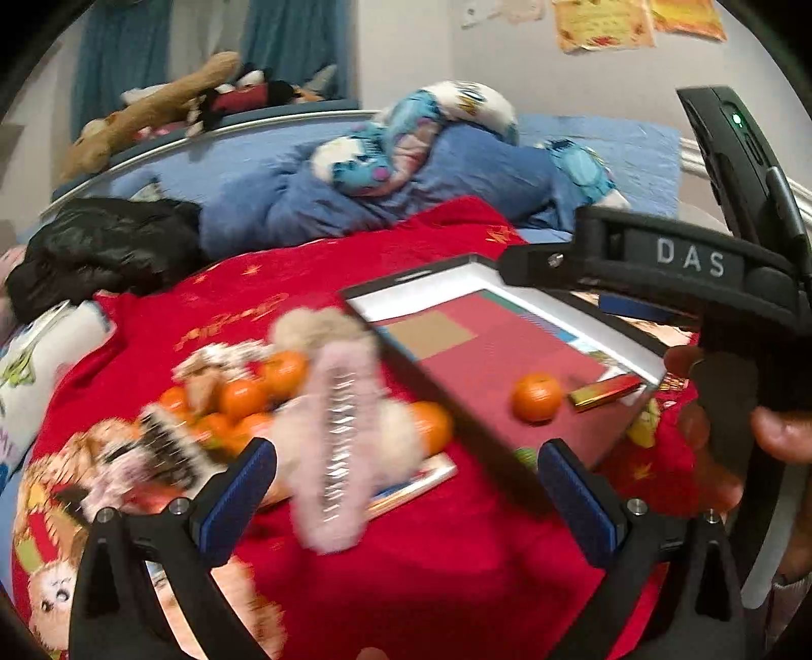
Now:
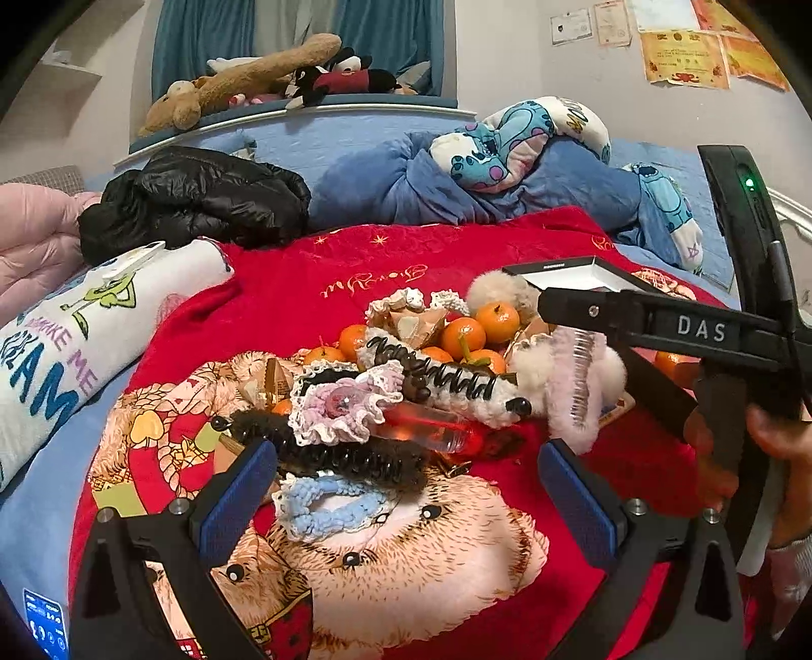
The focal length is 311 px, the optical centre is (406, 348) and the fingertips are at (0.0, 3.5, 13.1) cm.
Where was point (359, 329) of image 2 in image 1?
[173, 393]
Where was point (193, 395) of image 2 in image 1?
[63, 466]
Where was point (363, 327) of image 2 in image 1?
[178, 389]
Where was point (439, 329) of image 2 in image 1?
[215, 395]
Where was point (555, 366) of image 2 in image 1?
[301, 444]
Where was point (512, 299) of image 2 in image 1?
[305, 344]
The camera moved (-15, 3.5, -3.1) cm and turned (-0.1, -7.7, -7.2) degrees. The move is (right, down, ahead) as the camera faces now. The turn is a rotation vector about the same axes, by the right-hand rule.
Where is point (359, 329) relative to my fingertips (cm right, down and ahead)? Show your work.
Match in image 1: (173, 393)
Lens distortion: too large to triangulate
Depth by eye ≈ 29.1 cm
Right of the camera = (x - centre x) * depth / focal length = (359 - 406) * 29.1 / 311 = -4.4 cm
Down from the camera = (y - centre y) * depth / focal length = (329 - 348) * 29.1 / 311 = -1.8 cm
Offset = (right, down, depth) - fingertips = (-4.4, -1.8, 29.1) - (0.0, 3.5, 13.1) = (-4.4, -5.3, 16.0) cm
Between the fingers? no
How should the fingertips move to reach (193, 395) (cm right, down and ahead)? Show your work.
Match in image 1: (63, 466)
Lens distortion: too large to triangulate
Depth by eye ≈ 21.2 cm
Right of the camera ≈ -17.8 cm
Down from the camera ≈ 3.9 cm
Offset = (right, down, depth) - fingertips = (-17.8, 3.9, 21.2) - (0.0, 3.5, 13.1) = (-17.8, 0.4, 8.1) cm
Between the fingers? no
